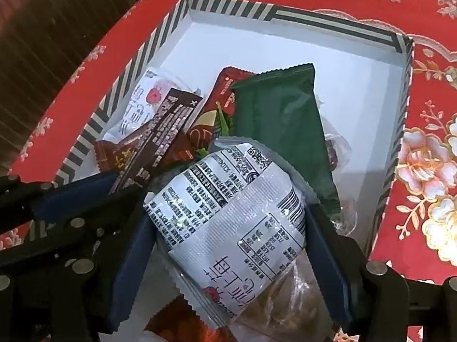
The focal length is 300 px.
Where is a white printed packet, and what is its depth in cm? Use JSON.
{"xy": [227, 218], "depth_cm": 10.3}
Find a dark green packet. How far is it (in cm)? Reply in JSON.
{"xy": [276, 107], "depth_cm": 16.2}
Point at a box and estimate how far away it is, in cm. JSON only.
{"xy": [362, 63], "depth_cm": 23.6}
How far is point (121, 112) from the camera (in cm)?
25.3
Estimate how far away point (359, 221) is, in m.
0.18
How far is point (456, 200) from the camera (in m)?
0.17
